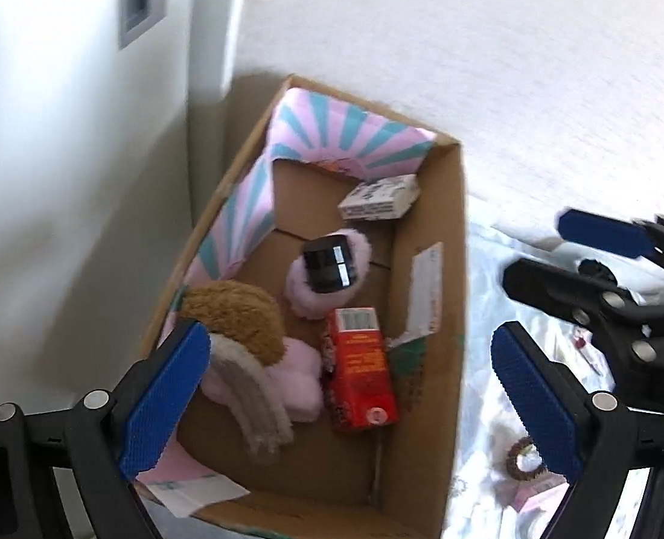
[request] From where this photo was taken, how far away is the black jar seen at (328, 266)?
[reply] ~10.7 inches.
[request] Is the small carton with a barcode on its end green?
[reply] No, it's red.
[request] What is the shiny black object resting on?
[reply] It is resting on a fluffy pink item inside the cardboard box.
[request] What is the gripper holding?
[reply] Nothing, it's empty.
